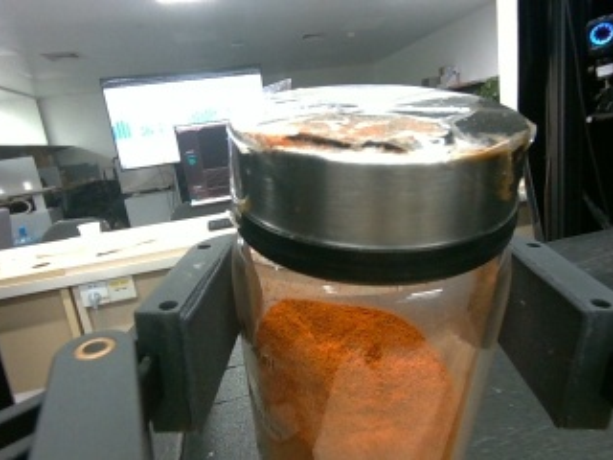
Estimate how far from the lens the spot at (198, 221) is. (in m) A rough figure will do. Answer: 1.79
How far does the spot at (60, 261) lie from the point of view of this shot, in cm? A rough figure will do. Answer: 139
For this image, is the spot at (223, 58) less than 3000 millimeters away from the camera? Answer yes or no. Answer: No
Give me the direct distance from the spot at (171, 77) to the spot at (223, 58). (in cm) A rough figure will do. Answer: 157
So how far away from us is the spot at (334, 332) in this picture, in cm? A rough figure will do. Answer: 7
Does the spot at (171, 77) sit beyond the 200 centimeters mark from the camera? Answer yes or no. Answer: Yes
